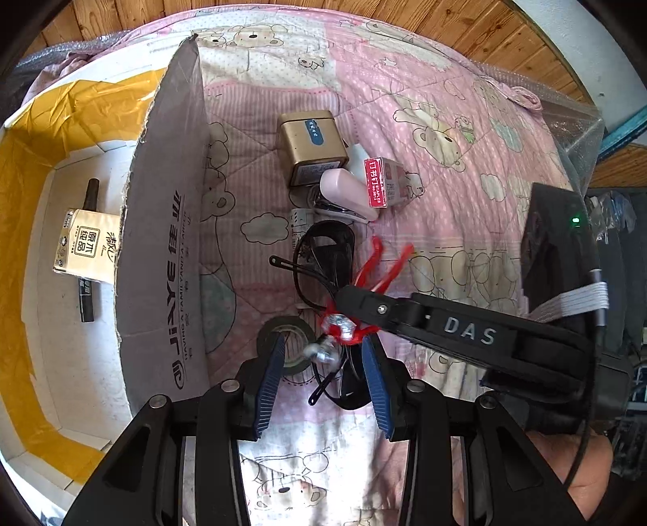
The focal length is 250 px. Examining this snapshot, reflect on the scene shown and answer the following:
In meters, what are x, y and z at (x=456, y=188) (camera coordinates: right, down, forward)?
(0.154, -0.095, 0.246)

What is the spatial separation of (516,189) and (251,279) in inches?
14.93

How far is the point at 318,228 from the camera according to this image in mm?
190

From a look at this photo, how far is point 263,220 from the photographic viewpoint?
18.8 centimetres

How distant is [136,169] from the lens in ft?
0.210

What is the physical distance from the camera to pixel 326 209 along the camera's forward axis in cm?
19.6

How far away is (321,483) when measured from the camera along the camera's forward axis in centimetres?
17.3

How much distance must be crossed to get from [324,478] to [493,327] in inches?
8.29

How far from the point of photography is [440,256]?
22.8cm

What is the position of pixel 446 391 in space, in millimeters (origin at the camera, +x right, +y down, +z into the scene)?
(128, 124, 214)

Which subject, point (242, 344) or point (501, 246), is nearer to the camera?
point (242, 344)

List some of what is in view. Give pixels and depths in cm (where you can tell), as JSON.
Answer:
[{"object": "gold box", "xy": [313, 148], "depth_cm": 16.1}, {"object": "staple box", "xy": [382, 182], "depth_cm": 17.0}, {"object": "pink stapler", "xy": [348, 194], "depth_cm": 16.6}, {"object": "cardboard box", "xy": [162, 227]}]

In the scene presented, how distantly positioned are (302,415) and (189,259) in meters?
0.147

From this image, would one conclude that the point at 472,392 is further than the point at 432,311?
Yes

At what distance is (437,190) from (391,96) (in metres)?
0.132

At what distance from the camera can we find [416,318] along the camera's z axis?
9.5cm

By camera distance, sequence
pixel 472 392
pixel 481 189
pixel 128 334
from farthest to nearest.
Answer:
pixel 481 189 > pixel 472 392 > pixel 128 334

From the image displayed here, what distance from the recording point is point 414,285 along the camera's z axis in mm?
216
